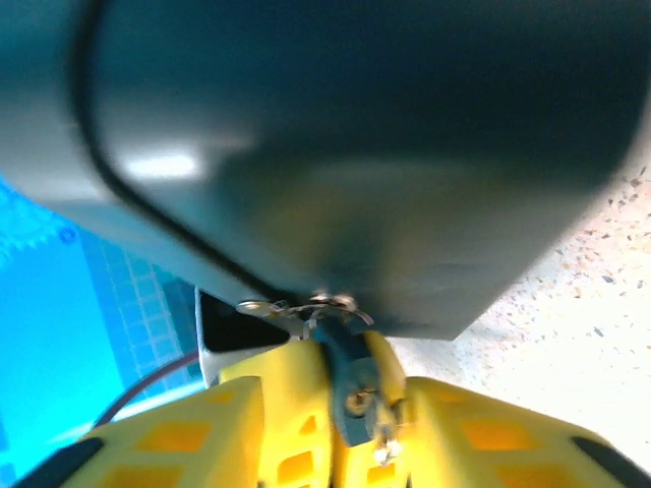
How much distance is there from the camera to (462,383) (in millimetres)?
314

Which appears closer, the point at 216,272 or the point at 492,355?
the point at 216,272

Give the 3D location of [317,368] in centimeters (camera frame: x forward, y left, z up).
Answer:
(10.0, 0.2, -3.0)

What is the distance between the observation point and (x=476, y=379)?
288mm

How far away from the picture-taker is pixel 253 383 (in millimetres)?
85

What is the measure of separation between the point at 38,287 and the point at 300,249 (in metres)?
0.79

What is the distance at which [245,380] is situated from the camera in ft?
0.28

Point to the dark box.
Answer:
(356, 132)

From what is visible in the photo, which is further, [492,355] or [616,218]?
[492,355]

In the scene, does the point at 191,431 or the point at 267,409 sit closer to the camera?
the point at 191,431

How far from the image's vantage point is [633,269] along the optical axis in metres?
0.14

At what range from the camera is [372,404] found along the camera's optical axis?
97 millimetres

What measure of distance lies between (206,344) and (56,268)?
667 mm

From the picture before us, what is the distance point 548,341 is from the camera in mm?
198

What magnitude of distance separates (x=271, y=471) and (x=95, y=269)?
0.72m

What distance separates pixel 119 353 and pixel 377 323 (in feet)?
2.29

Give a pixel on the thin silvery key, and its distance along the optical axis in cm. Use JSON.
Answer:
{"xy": [258, 306], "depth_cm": 11.5}

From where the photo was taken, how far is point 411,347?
16.19 inches

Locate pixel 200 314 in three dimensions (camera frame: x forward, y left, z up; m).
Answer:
(0.180, 0.057, -0.030)
